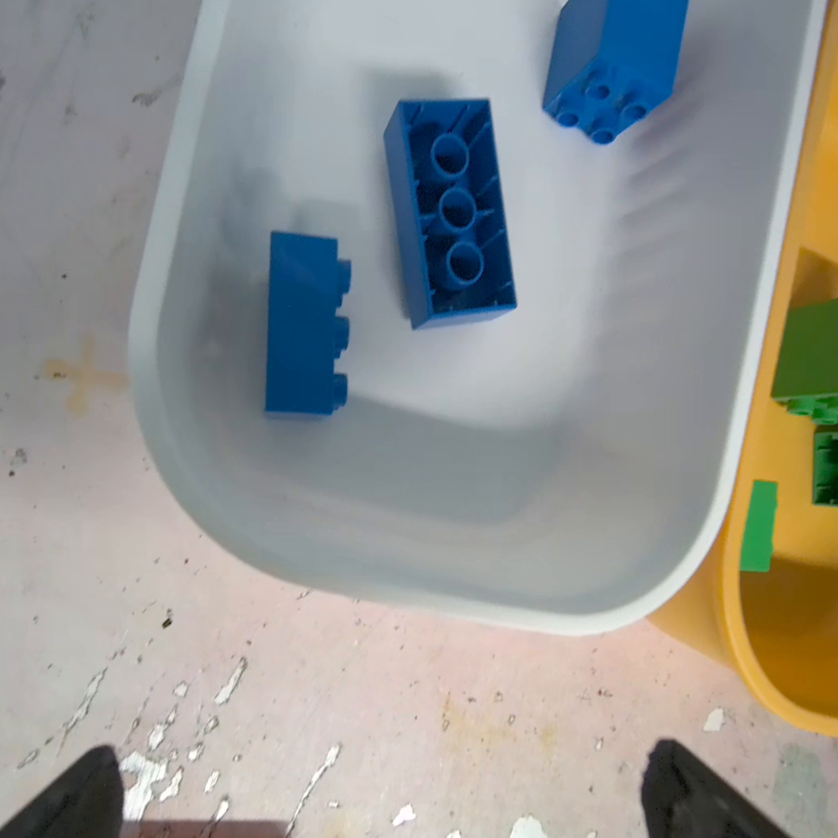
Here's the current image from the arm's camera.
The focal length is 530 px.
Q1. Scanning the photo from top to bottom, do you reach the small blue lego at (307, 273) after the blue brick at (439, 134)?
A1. yes

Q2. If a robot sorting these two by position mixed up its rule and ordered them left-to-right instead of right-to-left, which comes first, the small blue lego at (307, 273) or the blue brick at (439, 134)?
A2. the small blue lego

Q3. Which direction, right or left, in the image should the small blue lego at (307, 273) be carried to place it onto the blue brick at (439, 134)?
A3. right

